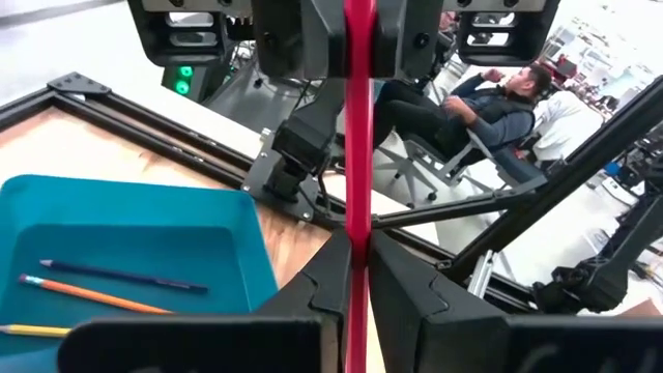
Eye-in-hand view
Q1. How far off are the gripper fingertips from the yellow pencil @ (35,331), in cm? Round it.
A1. 36 cm in a straight line.

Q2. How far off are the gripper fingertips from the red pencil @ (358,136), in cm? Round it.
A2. 4 cm in a straight line.

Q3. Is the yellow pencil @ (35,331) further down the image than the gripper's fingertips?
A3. Yes.

